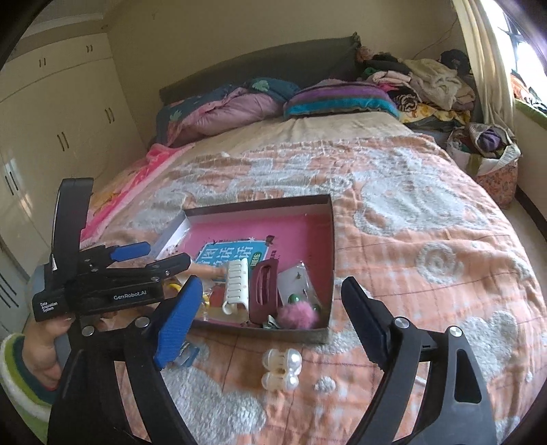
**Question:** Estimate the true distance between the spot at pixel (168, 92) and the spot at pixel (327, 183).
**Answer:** 2.376 m

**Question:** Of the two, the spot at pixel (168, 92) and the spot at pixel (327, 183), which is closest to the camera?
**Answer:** The spot at pixel (327, 183)

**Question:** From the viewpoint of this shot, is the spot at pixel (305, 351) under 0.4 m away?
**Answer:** Yep

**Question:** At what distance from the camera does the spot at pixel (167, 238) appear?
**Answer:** 0.370 m

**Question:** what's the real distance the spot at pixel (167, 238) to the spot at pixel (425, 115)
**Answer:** 1.628 m

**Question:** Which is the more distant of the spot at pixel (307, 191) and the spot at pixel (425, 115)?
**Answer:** The spot at pixel (425, 115)

